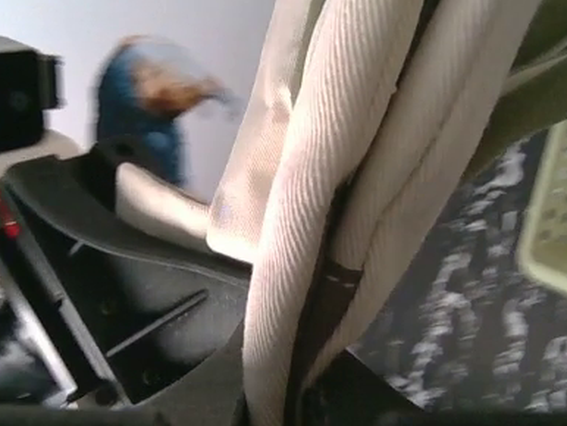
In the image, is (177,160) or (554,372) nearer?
(554,372)

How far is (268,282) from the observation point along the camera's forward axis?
78mm

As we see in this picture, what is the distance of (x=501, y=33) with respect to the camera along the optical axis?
7.7 cm

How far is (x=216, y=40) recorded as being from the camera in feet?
2.237

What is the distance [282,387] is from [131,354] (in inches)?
4.84

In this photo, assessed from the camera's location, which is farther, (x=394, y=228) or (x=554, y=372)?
(x=554, y=372)

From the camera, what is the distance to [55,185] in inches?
8.16

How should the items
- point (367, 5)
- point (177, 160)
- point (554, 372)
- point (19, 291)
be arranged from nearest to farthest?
point (367, 5)
point (19, 291)
point (554, 372)
point (177, 160)

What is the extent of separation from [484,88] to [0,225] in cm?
18.9

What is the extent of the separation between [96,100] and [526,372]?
1.726ft

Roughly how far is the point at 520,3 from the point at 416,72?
0.017 metres

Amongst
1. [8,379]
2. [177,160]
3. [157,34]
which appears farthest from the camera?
[177,160]

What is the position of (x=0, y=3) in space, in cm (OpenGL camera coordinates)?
(-28.1, 20.8, -58.4)

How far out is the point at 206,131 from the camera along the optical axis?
0.727 meters

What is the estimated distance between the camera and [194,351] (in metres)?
0.184

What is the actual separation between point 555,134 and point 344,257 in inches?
14.24

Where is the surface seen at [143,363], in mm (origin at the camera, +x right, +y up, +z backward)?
(-47, -51, -193)

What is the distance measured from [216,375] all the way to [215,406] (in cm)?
1.3

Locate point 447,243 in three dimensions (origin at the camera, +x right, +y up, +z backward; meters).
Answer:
(0.169, -0.031, -0.591)

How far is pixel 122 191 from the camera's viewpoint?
21.5 centimetres

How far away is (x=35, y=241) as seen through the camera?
7.97 inches

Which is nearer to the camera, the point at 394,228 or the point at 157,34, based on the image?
the point at 394,228

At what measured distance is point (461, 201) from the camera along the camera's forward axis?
57.9cm
